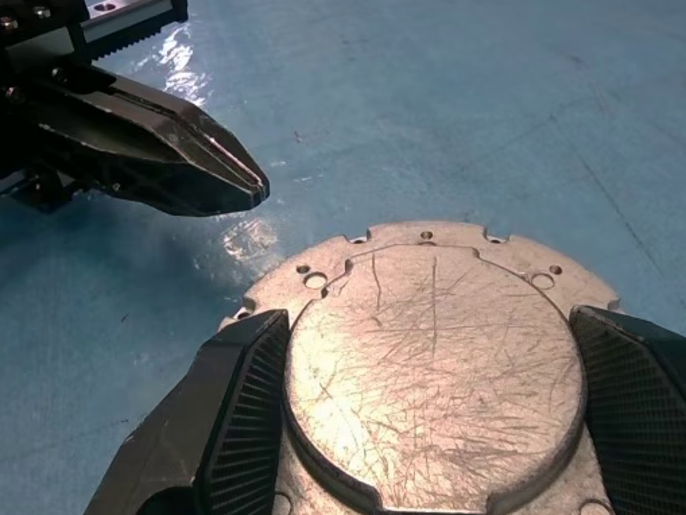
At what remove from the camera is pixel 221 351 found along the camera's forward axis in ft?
0.283

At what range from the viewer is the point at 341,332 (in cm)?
10.1

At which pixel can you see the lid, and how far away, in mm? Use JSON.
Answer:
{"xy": [434, 367], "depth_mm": 93}

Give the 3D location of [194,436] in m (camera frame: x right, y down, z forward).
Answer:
(-0.018, 0.022, 0.066)

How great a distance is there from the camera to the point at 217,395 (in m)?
0.074

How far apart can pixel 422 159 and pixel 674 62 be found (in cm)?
16.4

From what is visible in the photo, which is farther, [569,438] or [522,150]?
[522,150]

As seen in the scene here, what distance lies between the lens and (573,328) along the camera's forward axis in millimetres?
99

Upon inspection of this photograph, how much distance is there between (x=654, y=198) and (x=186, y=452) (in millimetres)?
203

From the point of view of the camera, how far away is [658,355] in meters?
0.074

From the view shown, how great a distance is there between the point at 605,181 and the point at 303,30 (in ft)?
0.606

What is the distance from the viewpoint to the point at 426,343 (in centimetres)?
9.7

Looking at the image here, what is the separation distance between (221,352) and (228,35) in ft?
0.849

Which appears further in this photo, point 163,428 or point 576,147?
point 576,147

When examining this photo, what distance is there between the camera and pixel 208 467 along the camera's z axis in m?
0.064

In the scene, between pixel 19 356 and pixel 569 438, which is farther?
pixel 19 356

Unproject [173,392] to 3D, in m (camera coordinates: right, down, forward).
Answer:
(-0.024, 0.019, 0.076)

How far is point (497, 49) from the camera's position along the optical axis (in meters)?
0.280
